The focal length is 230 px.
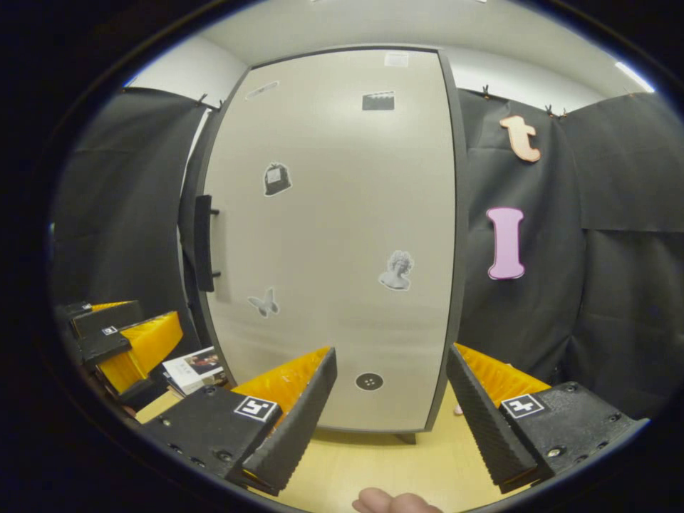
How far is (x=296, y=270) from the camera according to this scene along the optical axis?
31.6cm

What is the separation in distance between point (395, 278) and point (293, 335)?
0.18 meters

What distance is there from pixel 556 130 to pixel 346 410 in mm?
1511

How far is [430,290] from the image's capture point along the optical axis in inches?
11.27

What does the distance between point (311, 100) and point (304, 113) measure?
34mm

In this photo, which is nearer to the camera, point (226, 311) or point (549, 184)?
point (226, 311)

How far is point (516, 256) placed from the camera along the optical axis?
714 millimetres

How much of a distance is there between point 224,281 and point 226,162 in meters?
0.22

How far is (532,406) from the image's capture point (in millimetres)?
45

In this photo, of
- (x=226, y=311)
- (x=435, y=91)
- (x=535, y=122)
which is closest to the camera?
(x=435, y=91)

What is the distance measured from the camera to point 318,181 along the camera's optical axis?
11.68 inches

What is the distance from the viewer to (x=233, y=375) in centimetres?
37.7

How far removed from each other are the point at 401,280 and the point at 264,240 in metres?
0.20

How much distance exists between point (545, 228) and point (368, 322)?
0.91 metres

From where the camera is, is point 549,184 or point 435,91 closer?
point 435,91

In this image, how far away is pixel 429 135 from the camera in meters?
0.26

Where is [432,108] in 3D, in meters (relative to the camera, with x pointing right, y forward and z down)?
(0.119, 0.255, -0.255)

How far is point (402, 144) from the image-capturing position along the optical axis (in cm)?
27.1

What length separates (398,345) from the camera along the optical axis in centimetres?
30.3

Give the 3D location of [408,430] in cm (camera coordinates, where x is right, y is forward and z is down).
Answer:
(11.2, 32.6, 41.0)

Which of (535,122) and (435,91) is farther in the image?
(535,122)

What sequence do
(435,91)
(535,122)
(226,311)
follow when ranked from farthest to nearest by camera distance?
(535,122) → (226,311) → (435,91)

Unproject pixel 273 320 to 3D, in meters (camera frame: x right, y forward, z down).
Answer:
(-0.110, 0.334, 0.111)
